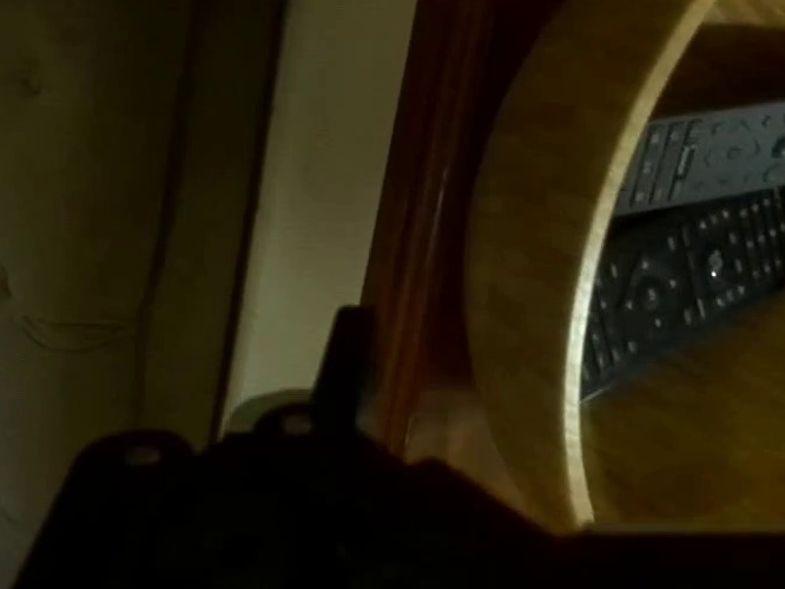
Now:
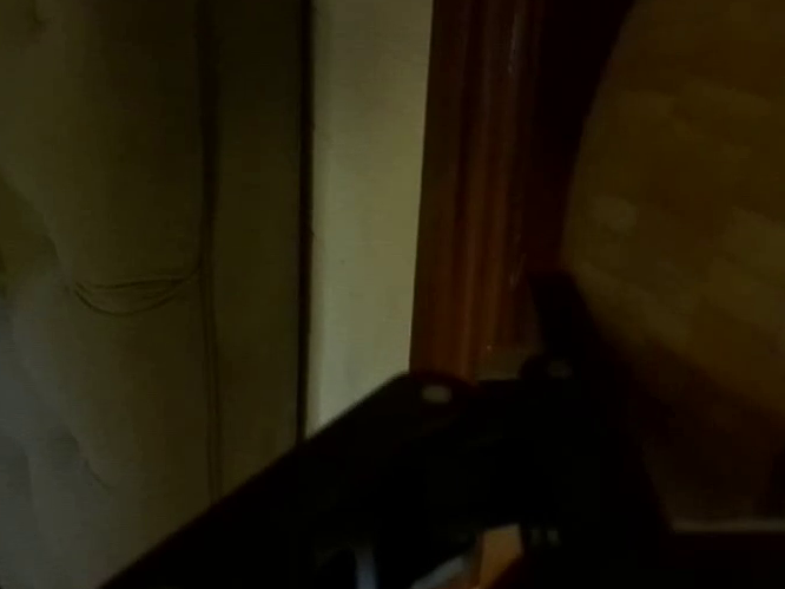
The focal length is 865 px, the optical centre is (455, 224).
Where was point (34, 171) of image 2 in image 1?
[0, 217]
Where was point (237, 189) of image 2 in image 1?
[183, 252]
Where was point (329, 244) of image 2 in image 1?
[256, 313]
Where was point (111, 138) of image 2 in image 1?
[82, 193]
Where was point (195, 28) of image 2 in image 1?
[171, 110]
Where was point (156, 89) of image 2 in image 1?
[129, 155]
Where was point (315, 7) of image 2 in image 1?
[272, 107]
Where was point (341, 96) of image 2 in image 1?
[285, 183]
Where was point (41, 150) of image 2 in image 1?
[12, 199]
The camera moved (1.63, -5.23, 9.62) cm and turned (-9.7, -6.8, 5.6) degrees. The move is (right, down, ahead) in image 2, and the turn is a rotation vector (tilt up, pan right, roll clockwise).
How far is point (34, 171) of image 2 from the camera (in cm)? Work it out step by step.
In image 1: (0, 217)
Lens distortion: small
Without the rotation = (0, 217) rotated by (9.7, 6.8, -5.6) degrees = (114, 111)
Disparity in x = 114 - 34 = 80 px
Pixels from centre = 114 - 455 = -341 px
Depth = (focal length * move right - pixels from centre * move ahead) / disparity = (865 * 1.63 - (-341) * 9.62) / 80 = (1409.95 - (-3280.42)) / 80 = 4690.37 / 80 = 58.6 cm
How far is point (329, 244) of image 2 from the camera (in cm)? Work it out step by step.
In image 1: (256, 313)
Lens distortion: small
Without the rotation = (256, 313) rotated by (9.7, 6.8, -5.6) degrees = (365, 180)
Disparity in y = 180 - 244 = -64 px
Pixels from centre = 180 - 224 = -44 px
Depth = (focal length * move down - pixels from centre * move ahead) / disparity = (865 * (-5.23) - (-44) * 9.62) / (-64) = (-4523.95 - (-423.28)) / (-64) = -4100.67 / (-64) = 64.1 cm
